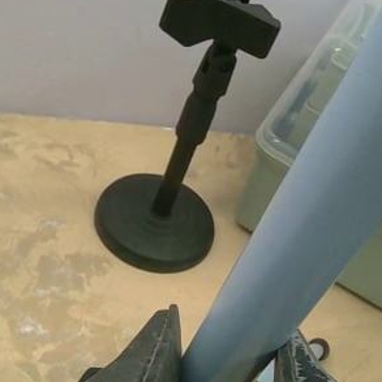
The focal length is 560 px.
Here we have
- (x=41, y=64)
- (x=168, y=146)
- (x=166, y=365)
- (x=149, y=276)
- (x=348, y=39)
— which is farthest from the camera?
(x=168, y=146)

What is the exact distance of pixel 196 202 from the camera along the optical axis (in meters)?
0.541

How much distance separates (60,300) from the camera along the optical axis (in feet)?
1.460

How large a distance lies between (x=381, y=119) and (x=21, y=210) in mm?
452

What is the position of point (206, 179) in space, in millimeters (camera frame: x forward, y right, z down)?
(594, 18, -11)

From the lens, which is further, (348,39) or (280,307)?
(348,39)

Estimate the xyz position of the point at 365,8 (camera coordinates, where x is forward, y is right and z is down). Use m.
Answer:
(0.509, 0.160, -0.166)

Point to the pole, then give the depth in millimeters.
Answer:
(314, 182), 88 millimeters

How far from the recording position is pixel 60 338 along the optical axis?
0.422 m

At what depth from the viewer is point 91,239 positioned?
495 millimetres

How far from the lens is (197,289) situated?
49.1 centimetres

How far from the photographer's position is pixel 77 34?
54.6 cm

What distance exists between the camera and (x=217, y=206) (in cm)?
57.2

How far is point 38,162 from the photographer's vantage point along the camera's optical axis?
54.2cm

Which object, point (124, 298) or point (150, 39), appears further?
point (150, 39)

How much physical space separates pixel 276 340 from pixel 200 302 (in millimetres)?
376

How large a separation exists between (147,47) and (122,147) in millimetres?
102

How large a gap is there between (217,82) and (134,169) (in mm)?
185
